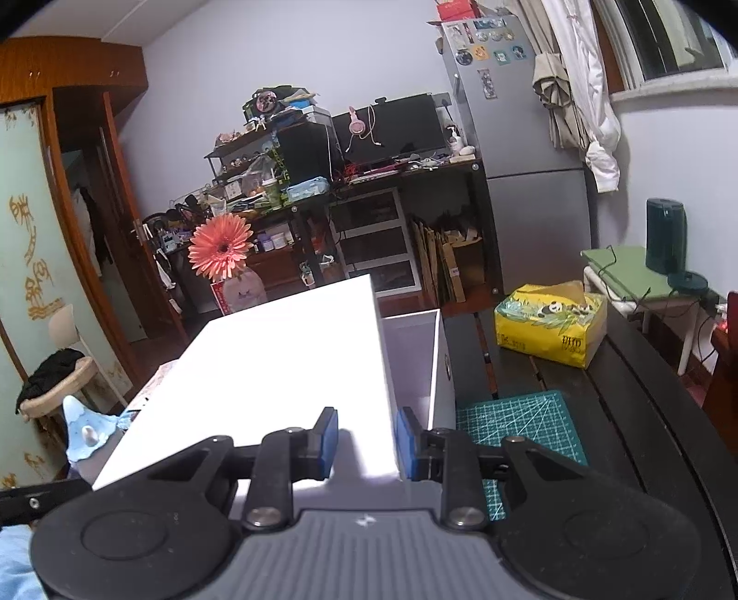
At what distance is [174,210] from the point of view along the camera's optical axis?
203.4 centimetres

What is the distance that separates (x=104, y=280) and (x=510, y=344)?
139.90 inches

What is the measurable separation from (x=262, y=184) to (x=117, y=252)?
174.8cm

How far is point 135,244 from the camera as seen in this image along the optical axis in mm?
1996

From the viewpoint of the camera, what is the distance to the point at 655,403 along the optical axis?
0.270m

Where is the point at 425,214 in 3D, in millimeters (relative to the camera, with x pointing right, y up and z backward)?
(367, 752, -2027)

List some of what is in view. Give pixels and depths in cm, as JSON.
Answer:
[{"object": "green cutting mat", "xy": [521, 424], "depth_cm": 32.1}, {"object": "yellow tissue pack", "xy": [549, 323], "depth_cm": 37.6}]

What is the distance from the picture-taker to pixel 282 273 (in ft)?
6.586

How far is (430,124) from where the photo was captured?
1705 mm

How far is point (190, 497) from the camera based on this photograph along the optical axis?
5.7 cm

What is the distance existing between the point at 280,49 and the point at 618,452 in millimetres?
2549

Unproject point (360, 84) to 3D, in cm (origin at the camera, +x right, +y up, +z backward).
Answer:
(-3.7, 152.2, -167.3)

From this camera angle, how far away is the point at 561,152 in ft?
4.013

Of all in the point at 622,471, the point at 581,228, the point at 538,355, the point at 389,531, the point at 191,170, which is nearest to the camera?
the point at 389,531

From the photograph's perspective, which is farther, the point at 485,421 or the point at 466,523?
the point at 485,421

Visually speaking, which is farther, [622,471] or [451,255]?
[451,255]

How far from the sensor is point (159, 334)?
8.994ft

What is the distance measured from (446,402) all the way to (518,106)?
59.64 inches
